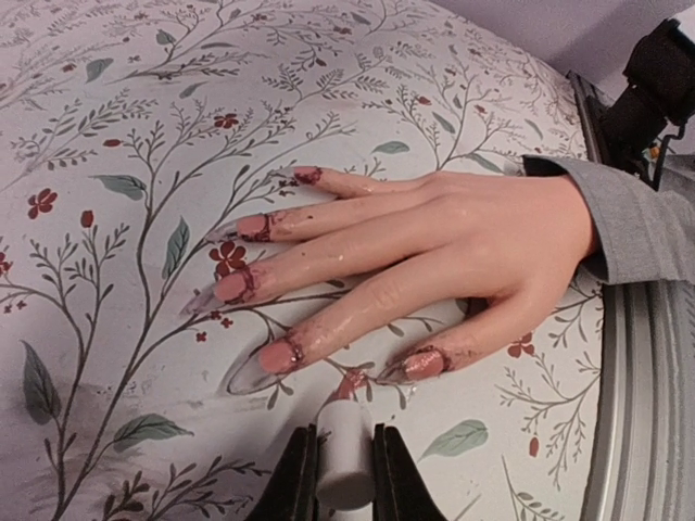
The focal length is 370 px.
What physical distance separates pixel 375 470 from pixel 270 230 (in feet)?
0.302

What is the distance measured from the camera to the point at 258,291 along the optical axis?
12.0 cm

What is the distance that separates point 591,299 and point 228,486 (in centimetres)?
20.5

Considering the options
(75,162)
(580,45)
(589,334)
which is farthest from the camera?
(580,45)

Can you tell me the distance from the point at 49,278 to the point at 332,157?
0.475ft

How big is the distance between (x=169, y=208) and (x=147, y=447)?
95 mm

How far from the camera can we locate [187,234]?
141mm

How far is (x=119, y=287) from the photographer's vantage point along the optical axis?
0.395 feet

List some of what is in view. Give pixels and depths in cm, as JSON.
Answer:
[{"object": "white brush cap", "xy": [345, 456], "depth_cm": 7.8}]

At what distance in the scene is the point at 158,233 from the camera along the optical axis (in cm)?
13.7

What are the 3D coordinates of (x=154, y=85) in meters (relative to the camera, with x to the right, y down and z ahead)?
(-0.115, -0.103, 0.189)

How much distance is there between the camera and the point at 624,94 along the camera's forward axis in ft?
0.972

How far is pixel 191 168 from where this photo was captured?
160 millimetres

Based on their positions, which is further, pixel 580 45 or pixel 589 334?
pixel 580 45

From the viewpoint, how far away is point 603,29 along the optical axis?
0.399m

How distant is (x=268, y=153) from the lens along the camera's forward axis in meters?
0.178

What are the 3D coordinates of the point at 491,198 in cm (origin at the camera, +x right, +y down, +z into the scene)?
(6.4, -2.5, 15.2)
